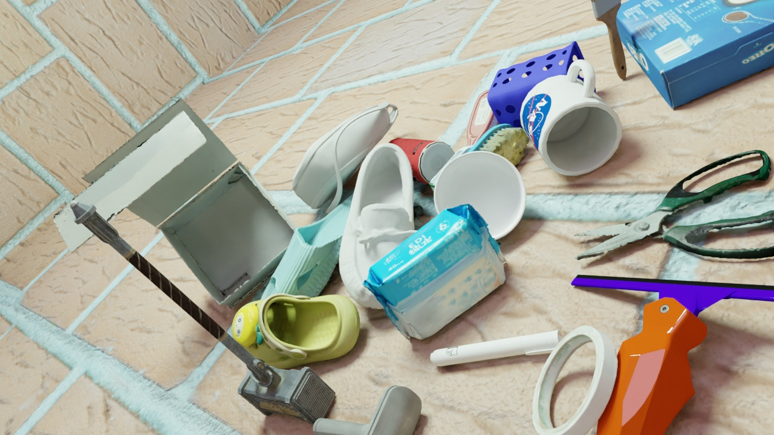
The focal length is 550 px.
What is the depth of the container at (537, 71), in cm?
75.5
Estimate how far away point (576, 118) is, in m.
0.607
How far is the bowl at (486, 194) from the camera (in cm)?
65.1
